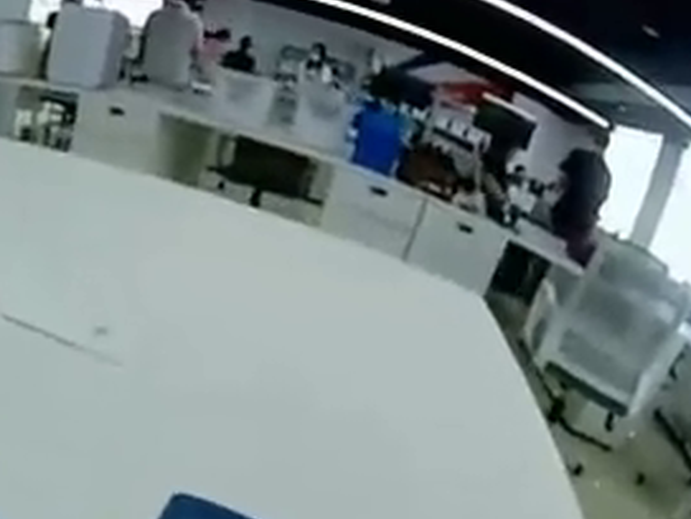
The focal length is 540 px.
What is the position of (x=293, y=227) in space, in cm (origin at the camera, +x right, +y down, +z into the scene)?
(-8.9, -5.5, 93.7)

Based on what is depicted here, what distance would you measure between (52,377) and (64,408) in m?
0.035

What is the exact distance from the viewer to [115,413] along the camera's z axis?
0.331 m

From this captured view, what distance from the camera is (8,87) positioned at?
2847 millimetres

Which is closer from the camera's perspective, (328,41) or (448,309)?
(448,309)

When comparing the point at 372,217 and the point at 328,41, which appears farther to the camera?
the point at 328,41

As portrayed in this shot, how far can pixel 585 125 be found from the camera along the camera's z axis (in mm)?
6391

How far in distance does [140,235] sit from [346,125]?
71.66 inches

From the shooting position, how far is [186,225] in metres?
0.754

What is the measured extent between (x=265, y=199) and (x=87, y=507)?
3150 mm

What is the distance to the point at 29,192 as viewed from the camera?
2.236ft

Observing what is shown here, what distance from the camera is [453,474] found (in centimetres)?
42.8

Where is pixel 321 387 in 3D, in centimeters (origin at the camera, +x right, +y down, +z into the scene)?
(-2.0, 11.4, 47.4)

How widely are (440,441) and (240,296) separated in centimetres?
26.9

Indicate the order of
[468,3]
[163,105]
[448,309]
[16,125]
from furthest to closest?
1. [468,3]
2. [16,125]
3. [163,105]
4. [448,309]

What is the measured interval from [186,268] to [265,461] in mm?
322

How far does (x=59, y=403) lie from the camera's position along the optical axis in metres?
0.315

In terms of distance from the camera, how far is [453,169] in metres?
2.366

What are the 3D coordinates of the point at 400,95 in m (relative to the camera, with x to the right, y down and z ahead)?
(0.724, -1.890, 6.089)

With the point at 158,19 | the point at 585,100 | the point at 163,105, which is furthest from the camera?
the point at 585,100

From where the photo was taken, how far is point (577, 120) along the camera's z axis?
652.7 cm

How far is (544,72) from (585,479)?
5616mm
